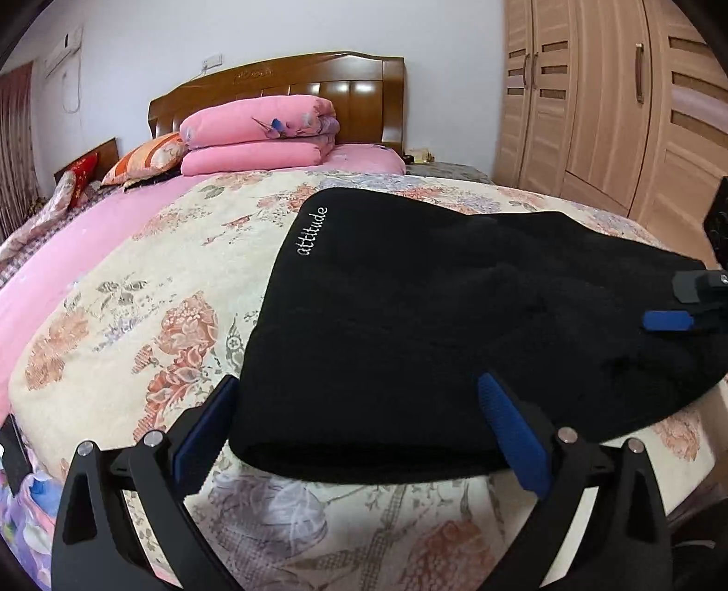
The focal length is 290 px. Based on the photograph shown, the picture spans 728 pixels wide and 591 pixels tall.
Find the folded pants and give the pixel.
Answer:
[433,327]

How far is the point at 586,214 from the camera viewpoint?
427 mm

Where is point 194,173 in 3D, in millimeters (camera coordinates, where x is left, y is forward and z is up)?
(729, 989, 530)

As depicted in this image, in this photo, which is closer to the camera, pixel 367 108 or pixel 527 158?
pixel 527 158

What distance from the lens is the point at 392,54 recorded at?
1202mm

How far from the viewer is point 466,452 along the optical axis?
0.276ft

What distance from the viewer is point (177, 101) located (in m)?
1.259

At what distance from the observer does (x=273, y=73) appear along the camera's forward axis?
1.220 m

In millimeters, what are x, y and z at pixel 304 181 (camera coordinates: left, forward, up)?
(101, 448, 194)

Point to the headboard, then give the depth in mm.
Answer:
(288, 73), 1221 mm

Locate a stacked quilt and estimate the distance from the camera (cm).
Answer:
[261,132], 92.8 cm

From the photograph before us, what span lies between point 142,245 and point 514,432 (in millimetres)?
405

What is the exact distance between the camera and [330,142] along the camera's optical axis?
3.908 ft

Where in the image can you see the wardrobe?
(641,109)

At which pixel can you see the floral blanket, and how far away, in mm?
[145,327], 170 mm

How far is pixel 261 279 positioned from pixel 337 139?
144.1 cm

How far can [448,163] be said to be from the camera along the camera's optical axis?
5.194 feet

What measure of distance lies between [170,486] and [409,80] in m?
1.831

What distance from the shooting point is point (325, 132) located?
1.081 meters

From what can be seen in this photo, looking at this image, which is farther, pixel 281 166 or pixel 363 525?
pixel 281 166

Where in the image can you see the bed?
(108, 290)

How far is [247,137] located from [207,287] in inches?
39.93

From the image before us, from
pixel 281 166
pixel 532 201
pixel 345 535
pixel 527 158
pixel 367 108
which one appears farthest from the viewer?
pixel 367 108
